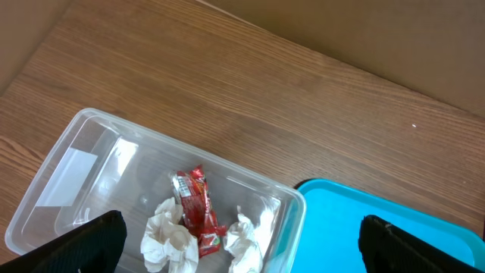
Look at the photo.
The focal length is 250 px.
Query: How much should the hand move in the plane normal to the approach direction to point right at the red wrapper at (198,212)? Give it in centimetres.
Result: 6.3 centimetres left, 18.0 centimetres down.
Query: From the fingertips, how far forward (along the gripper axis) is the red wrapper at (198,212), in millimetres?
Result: Roughly 199 millimetres.
